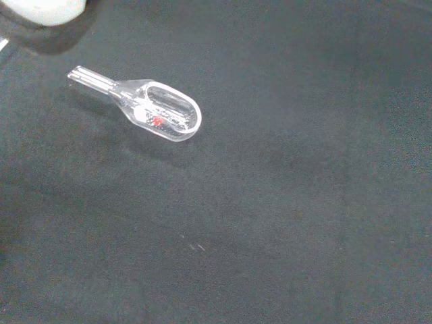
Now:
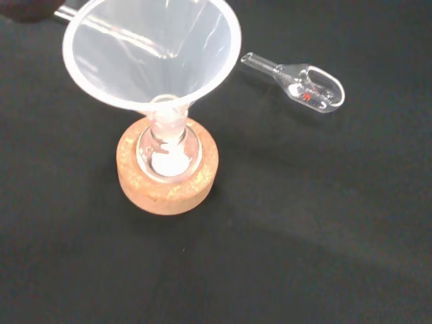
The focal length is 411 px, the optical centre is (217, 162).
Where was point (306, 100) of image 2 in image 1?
[154, 126]
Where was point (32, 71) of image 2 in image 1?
out of view
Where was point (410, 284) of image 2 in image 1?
out of view
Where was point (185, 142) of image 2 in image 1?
out of view
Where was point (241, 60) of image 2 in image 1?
[69, 75]
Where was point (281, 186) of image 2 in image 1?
[99, 245]
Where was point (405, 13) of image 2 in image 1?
[297, 20]
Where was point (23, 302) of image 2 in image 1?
out of view
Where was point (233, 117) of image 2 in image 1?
[47, 150]
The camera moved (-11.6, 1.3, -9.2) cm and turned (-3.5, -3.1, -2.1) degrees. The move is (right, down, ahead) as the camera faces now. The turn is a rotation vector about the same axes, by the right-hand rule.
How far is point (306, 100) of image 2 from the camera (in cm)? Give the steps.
Same point in image 1: (154, 126)
Lens distortion: small
Without the rotation = (154, 126) rotated by (3.5, 3.1, 2.1) degrees = (178, 99)
Shift in x = 178 − 306 = -128 px
Pixels from centre = 178 − 217 = -39 px
Depth = (focal length × move right − pixels from centre × move ahead) ÷ shift = (411 × (-11.6) − (-39) × (-9.2)) ÷ (-128) = (-4767.6 − 358.8) ÷ (-128) = -5126.4 ÷ (-128) = 40.0 cm
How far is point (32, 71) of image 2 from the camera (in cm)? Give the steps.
Same point in image 1: out of view, so can't triangulate
Depth ≈ 36.8 cm
